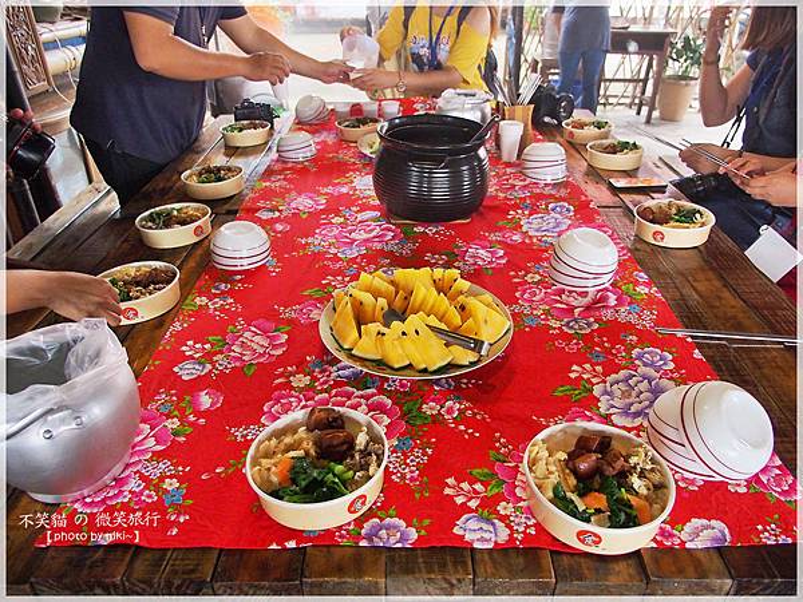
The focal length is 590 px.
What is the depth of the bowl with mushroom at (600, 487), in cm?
77.2
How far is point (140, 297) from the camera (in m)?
1.269
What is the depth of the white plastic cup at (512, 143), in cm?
207.8
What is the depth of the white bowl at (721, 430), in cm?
81.6
